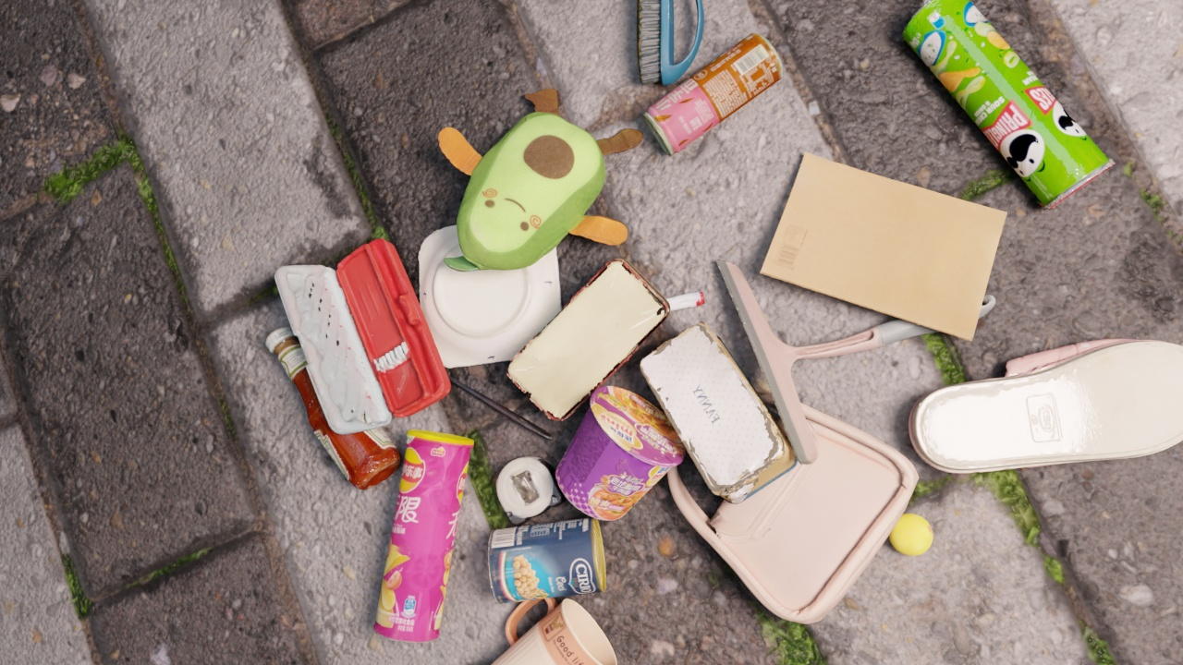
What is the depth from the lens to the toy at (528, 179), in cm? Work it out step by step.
Opposite edges: (437, 138), (642, 138)
Actual size across the line of sight ≈ 21.8 cm
Size in the image = 642 - 437 = 205 px
Focal length ≈ 850 px
Depth = focal length · actual size / size in the image = 850 · 21.8 / 205 = 90.4 cm
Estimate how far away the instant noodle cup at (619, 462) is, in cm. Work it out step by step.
Opposite edges: (564, 496), (658, 408)
Actual size across the line of sight ≈ 12.9 cm
Size in the image = √((658 - 564)² + (496 - 408)²) = 129 px
Depth = focal length · actual size / size in the image = 850 · 12.9 / 129 = 85.0 cm
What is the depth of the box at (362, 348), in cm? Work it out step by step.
Opposite edges: (347, 255), (409, 416)
Actual size across the line of sight ≈ 18.6 cm
Size in the image = √((409 - 347)² + (416 - 255)²) = 173 px
Depth = focal length · actual size / size in the image = 850 · 18.6 / 173 = 91.4 cm
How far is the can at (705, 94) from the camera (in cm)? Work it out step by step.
Opposite edges: (654, 135), (774, 49)
Actual size across the line of sight ≈ 15.7 cm
Size in the image = √((774 - 654)² + (135 - 49)²) = 148 px
Depth = focal length · actual size / size in the image = 850 · 15.7 / 148 = 90.2 cm
